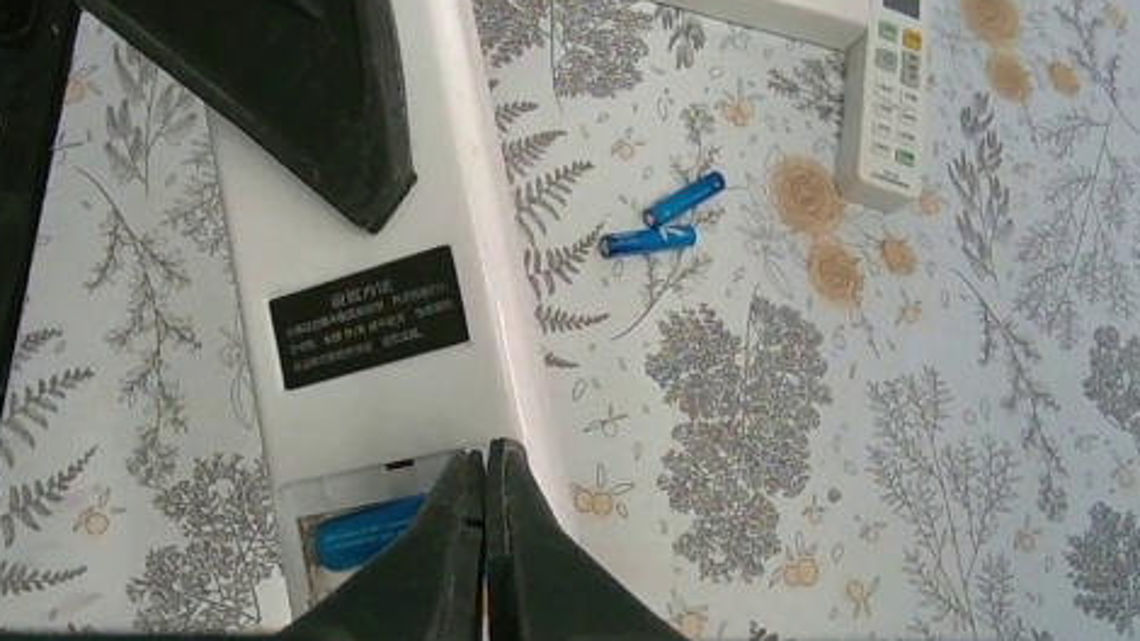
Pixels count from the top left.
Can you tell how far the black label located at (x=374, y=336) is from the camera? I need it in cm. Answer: Looks like 16.2 centimetres.
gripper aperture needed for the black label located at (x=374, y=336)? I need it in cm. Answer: Looks like 1.7 centimetres.
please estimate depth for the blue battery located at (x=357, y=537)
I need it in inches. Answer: About 6.3 inches from the camera.
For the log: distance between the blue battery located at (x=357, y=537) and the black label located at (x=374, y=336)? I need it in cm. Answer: Close to 3.4 centimetres.
